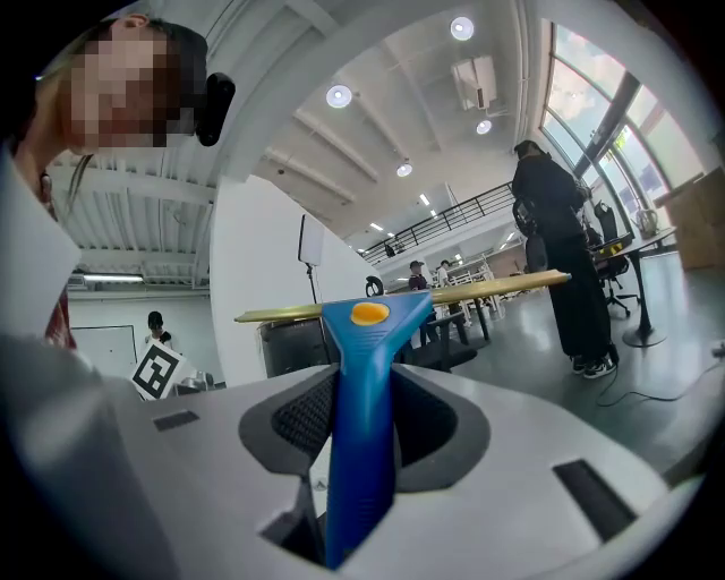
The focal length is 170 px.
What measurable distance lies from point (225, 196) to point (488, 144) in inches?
274.17

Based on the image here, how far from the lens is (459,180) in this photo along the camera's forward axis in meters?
4.773

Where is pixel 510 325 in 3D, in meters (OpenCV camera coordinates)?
(2.485, 0.684, 2.375)

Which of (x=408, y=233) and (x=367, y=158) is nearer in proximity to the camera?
(x=367, y=158)

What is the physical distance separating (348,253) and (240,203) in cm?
262.8

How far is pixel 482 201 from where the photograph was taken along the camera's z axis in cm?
439.4

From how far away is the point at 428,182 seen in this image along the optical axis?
5351 millimetres

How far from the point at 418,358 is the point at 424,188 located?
623.3 cm

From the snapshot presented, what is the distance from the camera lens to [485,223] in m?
4.340

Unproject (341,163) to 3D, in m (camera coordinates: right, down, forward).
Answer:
(-0.811, -4.210, 5.139)

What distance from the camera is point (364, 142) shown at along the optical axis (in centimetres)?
455.5

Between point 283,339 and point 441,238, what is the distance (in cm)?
530.4

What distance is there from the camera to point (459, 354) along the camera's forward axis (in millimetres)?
1039

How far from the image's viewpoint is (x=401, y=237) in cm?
662.7

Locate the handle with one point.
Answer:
(365, 373)

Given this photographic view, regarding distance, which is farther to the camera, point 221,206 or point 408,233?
point 408,233

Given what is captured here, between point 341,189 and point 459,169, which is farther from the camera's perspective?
point 341,189

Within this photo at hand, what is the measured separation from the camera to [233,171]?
115.9 centimetres
